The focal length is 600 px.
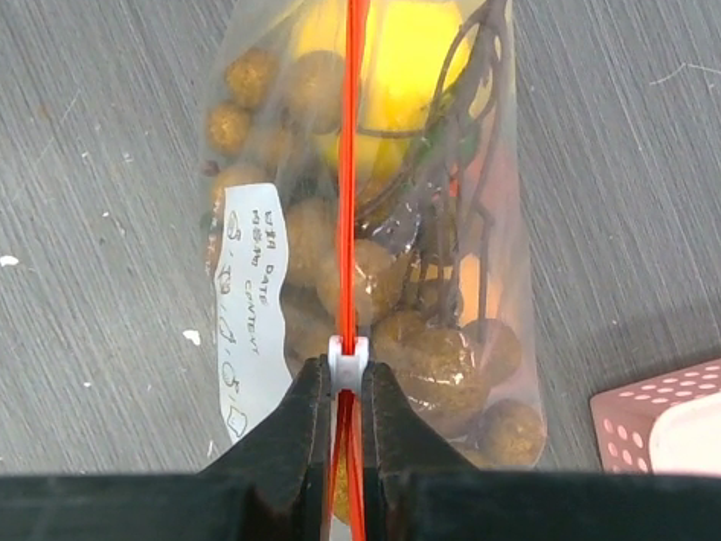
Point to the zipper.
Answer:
[352,125]

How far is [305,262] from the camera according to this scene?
167mm

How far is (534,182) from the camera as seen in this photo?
373mm

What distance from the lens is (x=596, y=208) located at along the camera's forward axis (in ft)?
1.245

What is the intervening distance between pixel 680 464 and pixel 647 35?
0.905ft

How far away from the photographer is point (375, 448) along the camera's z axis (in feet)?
0.289

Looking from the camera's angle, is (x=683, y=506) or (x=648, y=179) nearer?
(x=683, y=506)

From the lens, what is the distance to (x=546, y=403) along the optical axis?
0.370m

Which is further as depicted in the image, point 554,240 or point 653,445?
point 554,240

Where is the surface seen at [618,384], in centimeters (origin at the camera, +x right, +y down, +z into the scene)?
(16.4, 7.3, 37.8)

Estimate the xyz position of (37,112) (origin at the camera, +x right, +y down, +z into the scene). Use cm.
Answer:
(-17.7, -8.7, 32.9)

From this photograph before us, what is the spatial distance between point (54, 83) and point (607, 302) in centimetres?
35.1

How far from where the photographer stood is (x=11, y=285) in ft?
1.062

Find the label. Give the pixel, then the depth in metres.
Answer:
(255,296), 0.180 metres

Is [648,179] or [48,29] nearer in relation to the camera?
[48,29]

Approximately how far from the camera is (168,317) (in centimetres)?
33.6

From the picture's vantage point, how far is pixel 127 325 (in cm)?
33.3

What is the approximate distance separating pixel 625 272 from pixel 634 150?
7.8cm

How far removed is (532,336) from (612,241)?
0.081 m
